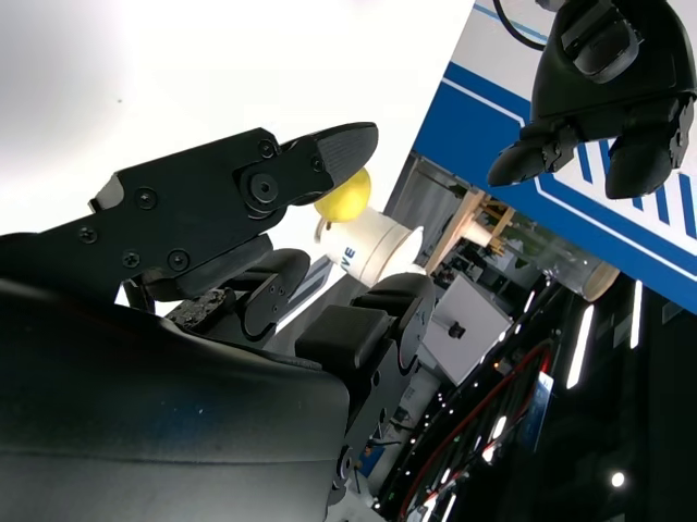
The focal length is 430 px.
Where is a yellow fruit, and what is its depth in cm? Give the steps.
Location: (342, 206)
Edge pixels: (325, 218), (370, 184)
Size in the image = √((370 - 325)² + (218 - 184)²) = 56 px
Actual size ≈ 5.6 cm
Depth = focal length · actual size / size in the image = 430 · 5.6 / 56 = 43.0 cm
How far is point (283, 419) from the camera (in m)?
0.072
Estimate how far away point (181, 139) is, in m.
0.270
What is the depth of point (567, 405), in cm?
464.7
